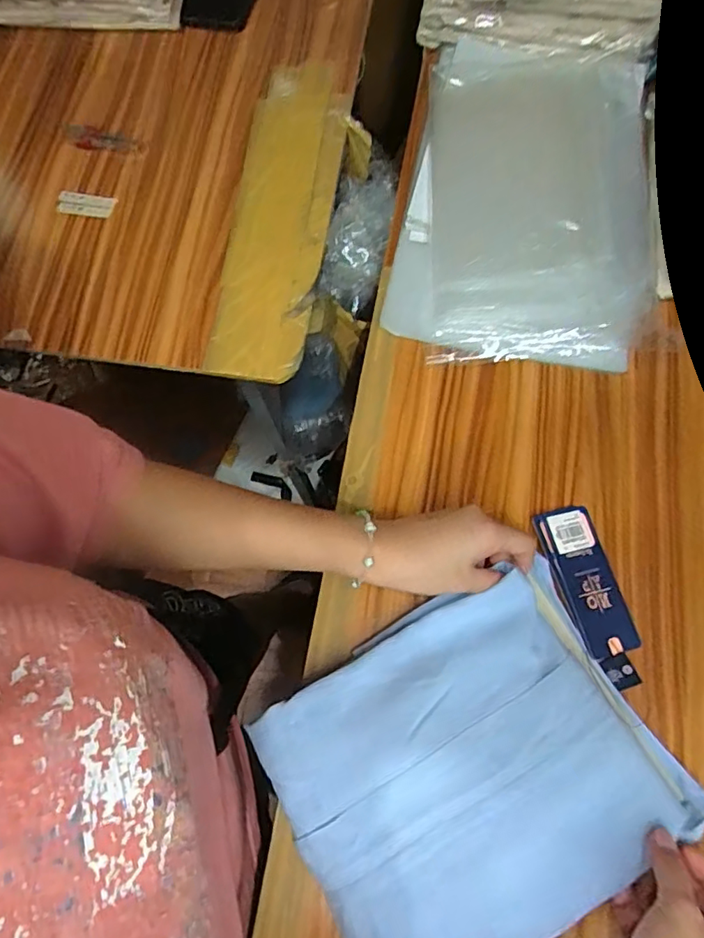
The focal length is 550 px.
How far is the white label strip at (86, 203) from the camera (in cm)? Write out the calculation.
Endpoints: (57, 201), (114, 210)
Physical size ≈ 6.2 cm
Apparent size = √((114 - 57)² + (210 - 201)²) = 58 px
Depth = focal length · physical size / apparent size = 550 · 6.2 / 58 = 58.8 cm
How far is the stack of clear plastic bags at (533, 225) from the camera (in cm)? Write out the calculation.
Endpoints: (504, 46), (506, 361)
Physical size ≈ 31.1 cm
Apparent size = √((506 - 504)² + (361 - 46)²) = 315 px
Depth = focal length · physical size / apparent size = 550 · 31.1 / 315 = 54.3 cm
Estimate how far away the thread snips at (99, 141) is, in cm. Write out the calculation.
Endpoints: (65, 136), (141, 142)
Physical size ≈ 8.6 cm
Apparent size = √((141 - 65)² + (142 - 136)²) = 76 px
Depth = focal length · physical size / apparent size = 550 · 8.6 / 76 = 62.2 cm
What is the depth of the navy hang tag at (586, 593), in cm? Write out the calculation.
Endpoints: (551, 510), (611, 653)
Physical size ≈ 12.6 cm
Apparent size = √((611 - 551)² + (653 - 510)²) = 155 px
Depth = focal length · physical size / apparent size = 550 · 12.6 / 155 = 44.7 cm
